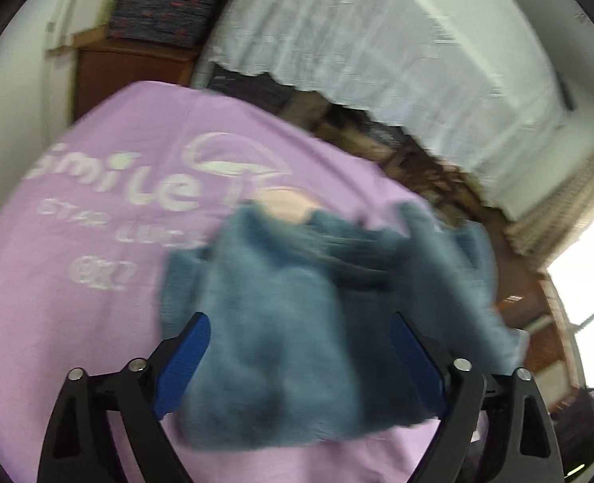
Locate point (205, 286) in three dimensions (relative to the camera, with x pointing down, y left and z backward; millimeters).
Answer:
(31, 65, -165)

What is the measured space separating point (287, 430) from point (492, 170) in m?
1.692

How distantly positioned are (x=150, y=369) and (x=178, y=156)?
291 millimetres

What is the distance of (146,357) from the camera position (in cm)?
14.2

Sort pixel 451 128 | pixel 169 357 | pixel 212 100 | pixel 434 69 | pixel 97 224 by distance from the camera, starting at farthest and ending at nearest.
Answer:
pixel 451 128 → pixel 434 69 → pixel 212 100 → pixel 97 224 → pixel 169 357

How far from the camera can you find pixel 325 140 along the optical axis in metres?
1.128

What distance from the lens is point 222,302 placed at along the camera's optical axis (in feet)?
0.536

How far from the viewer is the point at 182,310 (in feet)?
0.534

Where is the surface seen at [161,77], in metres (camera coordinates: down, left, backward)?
(-0.688, 0.565, -0.743)

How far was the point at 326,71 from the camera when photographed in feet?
2.615

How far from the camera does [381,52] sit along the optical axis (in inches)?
28.70

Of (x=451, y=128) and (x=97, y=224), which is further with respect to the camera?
(x=451, y=128)

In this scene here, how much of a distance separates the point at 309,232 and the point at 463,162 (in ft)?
4.468

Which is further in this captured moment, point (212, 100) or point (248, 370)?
point (212, 100)

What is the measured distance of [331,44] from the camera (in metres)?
0.702

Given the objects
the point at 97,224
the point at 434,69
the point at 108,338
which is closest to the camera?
the point at 108,338

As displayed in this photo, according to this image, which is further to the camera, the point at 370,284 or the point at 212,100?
the point at 212,100

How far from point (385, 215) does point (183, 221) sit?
38.6cm

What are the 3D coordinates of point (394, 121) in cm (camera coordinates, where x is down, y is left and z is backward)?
(-56.7, -45.8, -99.8)

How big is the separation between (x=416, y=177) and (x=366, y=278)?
0.929 m

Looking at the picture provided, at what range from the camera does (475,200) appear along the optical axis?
1296 mm

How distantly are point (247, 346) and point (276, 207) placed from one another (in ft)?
0.650

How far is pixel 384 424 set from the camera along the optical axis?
132 millimetres
